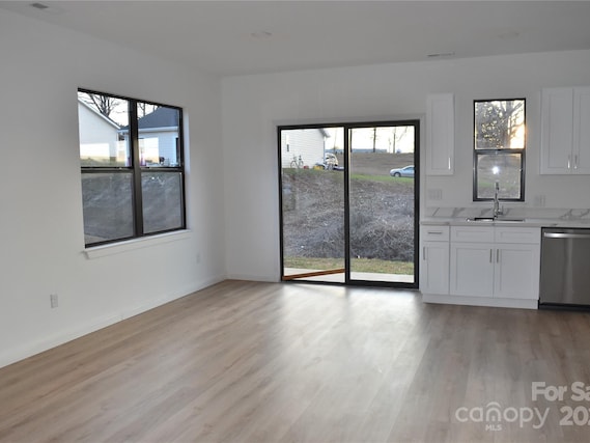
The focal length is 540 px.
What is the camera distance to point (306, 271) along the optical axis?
6.93m

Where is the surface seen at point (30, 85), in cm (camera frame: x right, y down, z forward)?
(-209, -107, 429)

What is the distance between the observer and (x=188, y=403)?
10.9ft

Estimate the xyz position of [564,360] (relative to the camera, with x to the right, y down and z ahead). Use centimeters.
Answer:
(201, 104, 395)

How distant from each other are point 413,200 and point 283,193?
1.68 m

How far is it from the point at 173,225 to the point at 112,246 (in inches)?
47.9

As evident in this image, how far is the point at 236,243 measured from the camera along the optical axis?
718 cm

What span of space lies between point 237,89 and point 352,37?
238 cm

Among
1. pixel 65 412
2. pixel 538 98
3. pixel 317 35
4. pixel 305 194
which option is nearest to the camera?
pixel 65 412

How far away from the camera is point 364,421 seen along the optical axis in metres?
3.02

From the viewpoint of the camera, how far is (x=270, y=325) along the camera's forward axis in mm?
5003

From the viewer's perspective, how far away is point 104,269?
503 cm

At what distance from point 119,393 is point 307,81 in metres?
4.40

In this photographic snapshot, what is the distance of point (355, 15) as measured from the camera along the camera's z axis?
4248 millimetres

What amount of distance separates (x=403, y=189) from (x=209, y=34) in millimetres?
2865

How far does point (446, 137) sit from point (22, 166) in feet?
13.8

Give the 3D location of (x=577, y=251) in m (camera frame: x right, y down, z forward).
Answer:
(2.80, 0.30, 5.25)

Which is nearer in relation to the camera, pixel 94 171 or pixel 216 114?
pixel 94 171

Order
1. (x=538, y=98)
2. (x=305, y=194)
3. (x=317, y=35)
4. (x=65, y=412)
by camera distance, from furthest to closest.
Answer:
(x=305, y=194), (x=538, y=98), (x=317, y=35), (x=65, y=412)

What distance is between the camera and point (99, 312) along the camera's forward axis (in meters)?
4.99

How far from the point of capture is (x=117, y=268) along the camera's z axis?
5204mm

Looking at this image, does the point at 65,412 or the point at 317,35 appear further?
the point at 317,35
